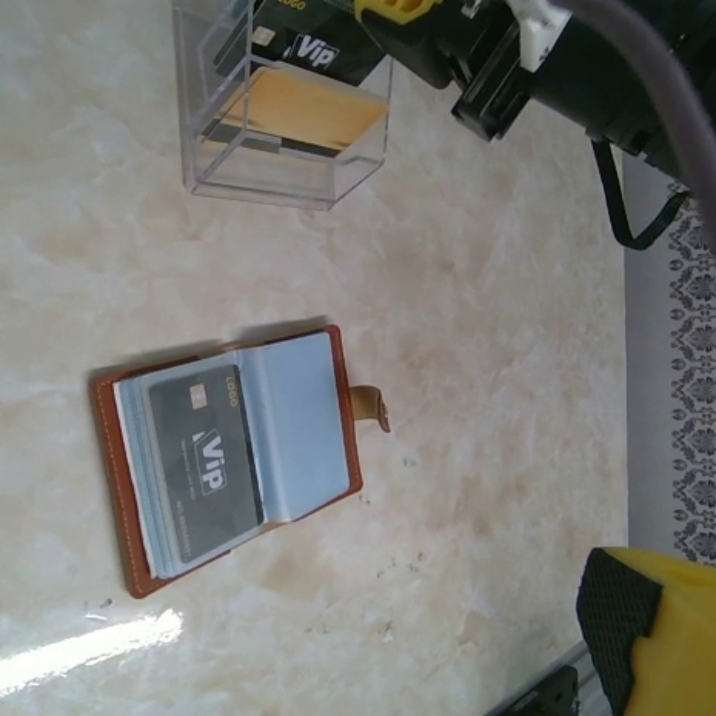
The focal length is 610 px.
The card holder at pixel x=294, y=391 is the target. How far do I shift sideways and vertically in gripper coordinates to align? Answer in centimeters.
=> Move the gripper 0.6 cm right and 9.5 cm down.
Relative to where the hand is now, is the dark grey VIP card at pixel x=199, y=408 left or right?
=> Left!
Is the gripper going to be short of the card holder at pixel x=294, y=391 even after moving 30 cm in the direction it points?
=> No
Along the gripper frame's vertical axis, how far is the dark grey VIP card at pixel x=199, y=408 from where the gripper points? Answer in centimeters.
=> The gripper should go 8.1 cm down.
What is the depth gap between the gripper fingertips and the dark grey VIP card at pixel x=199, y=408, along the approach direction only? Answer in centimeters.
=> About 18.1 cm along the axis.
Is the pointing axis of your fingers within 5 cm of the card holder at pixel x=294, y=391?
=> No
